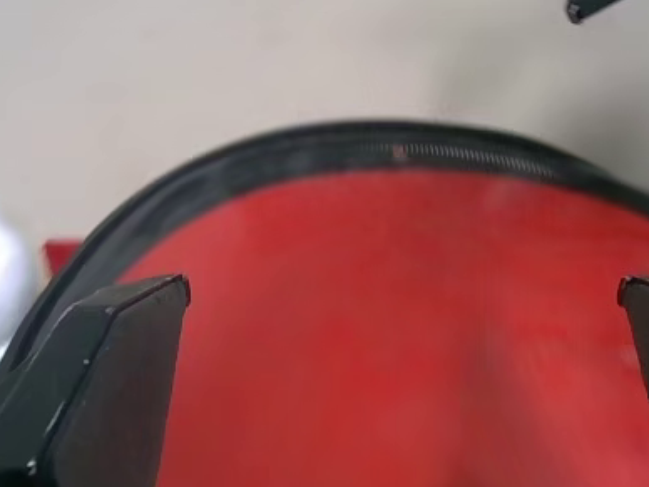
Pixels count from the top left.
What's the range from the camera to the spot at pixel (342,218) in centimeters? 19.8
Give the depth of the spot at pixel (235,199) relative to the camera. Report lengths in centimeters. 20.3
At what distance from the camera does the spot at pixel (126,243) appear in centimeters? 17.9
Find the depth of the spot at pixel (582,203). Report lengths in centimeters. 19.5
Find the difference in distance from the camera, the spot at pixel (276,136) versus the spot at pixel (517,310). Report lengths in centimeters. 4.7
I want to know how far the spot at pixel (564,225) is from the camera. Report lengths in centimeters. 19.0
